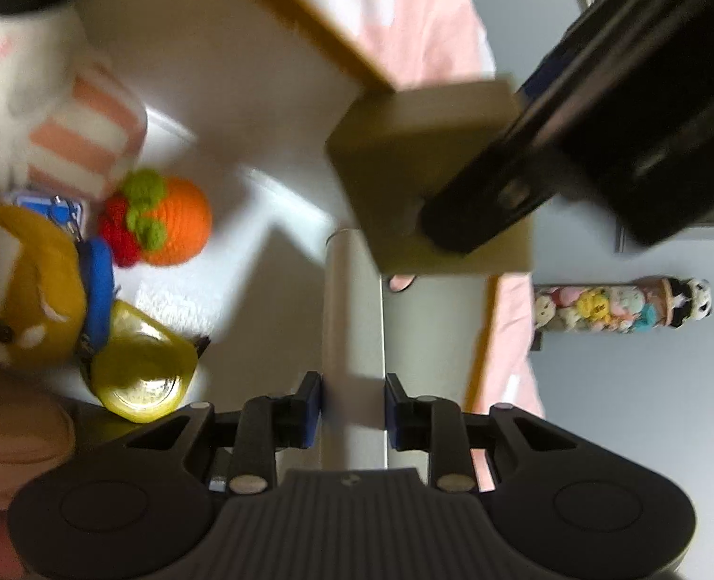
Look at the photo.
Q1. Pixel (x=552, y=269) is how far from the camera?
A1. Around 175.0 centimetres.

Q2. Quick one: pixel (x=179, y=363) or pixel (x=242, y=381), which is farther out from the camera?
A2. Pixel (x=242, y=381).

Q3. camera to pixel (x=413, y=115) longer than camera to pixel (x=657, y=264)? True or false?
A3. False.

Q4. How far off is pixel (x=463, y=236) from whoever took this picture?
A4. Around 9.0 centimetres.

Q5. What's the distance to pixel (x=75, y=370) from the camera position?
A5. Around 14.0 centimetres.

